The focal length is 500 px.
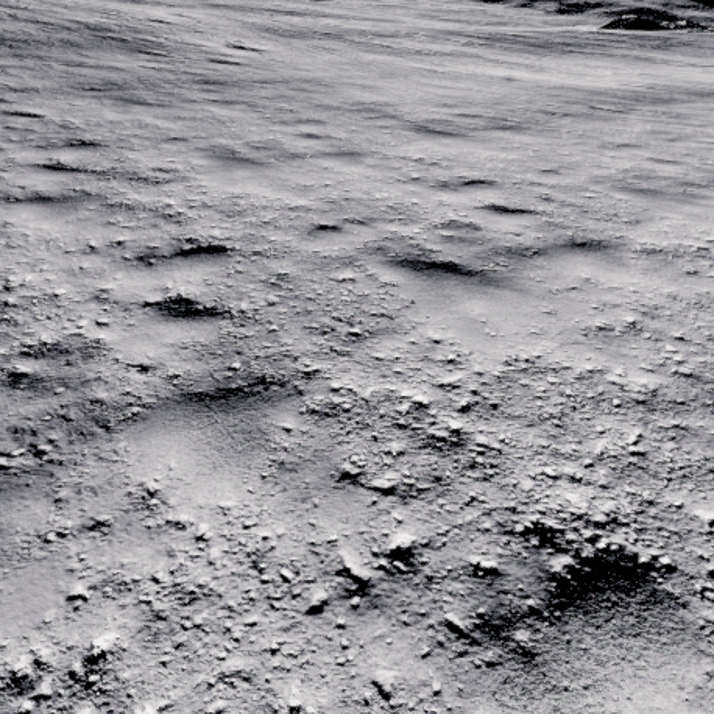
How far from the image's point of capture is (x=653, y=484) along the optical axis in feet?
8.98

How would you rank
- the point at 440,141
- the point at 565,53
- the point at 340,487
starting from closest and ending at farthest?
the point at 340,487, the point at 440,141, the point at 565,53

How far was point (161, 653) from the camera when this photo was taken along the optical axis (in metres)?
1.97

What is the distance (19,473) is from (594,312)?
166 inches

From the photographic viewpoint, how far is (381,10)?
7318cm

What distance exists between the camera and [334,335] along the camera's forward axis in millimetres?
3820

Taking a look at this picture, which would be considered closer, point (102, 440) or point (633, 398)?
point (102, 440)

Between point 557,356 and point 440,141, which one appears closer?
point 557,356

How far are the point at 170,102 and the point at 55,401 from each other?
29.1 ft

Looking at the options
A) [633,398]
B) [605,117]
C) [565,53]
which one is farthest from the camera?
[565,53]

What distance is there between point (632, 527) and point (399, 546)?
114 cm

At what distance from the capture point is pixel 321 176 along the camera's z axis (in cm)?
684

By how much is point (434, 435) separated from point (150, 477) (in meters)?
1.61

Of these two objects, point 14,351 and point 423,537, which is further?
point 14,351

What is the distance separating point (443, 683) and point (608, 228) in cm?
536

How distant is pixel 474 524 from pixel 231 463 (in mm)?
1321

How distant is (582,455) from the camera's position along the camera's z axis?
9.47 ft

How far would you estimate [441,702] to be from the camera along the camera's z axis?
1.90m

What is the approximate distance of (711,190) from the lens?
23.2ft

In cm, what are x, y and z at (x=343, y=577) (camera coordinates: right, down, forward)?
(-7, 98, 227)

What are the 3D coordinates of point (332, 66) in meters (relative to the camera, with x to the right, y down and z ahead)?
(-0.80, -9.27, 15.51)

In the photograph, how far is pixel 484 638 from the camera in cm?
208

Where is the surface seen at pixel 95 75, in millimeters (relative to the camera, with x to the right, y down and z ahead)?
(-6139, -6605, 11193)
